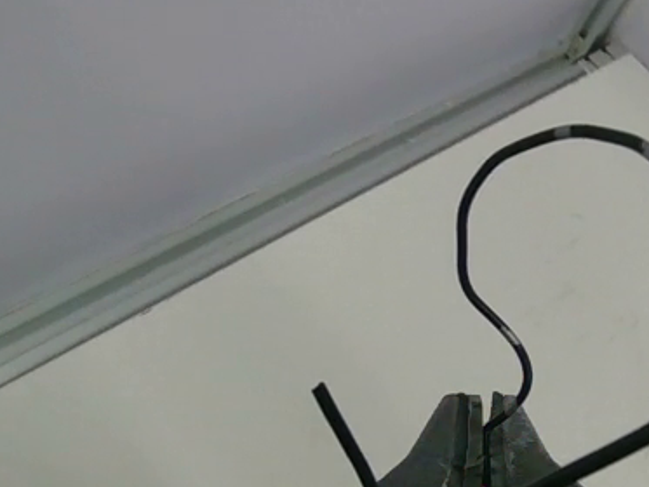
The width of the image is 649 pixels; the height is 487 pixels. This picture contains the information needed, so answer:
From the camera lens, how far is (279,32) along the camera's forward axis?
1.529 ft

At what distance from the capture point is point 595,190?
1.967 feet

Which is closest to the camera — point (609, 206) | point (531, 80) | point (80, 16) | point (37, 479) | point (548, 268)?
point (80, 16)

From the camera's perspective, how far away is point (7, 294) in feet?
1.599

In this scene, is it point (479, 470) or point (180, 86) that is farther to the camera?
point (180, 86)

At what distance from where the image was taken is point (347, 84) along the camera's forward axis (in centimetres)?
55.6

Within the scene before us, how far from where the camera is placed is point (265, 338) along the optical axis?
0.469m

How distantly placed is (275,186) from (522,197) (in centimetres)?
18.6

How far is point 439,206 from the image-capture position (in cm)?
55.6

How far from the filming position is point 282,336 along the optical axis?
0.472 metres

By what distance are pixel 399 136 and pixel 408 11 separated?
0.111 metres

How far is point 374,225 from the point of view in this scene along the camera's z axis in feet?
1.755

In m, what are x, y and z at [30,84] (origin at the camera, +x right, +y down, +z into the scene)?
(-0.128, -0.070, 0.385)

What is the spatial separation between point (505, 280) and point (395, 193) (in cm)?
10.1

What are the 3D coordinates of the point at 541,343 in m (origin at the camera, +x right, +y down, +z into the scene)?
(0.149, 0.068, 0.502)

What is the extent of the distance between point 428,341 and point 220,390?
133 millimetres

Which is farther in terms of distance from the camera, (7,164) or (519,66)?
(519,66)

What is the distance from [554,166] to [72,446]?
1.329ft

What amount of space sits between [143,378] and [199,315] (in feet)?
0.164

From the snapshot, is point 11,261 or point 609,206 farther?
point 609,206

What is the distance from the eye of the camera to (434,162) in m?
0.580

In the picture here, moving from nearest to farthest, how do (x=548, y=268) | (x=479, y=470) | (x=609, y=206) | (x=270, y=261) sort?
(x=479, y=470)
(x=270, y=261)
(x=548, y=268)
(x=609, y=206)

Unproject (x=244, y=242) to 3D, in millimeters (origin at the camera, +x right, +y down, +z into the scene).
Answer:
(-50, 1, 527)
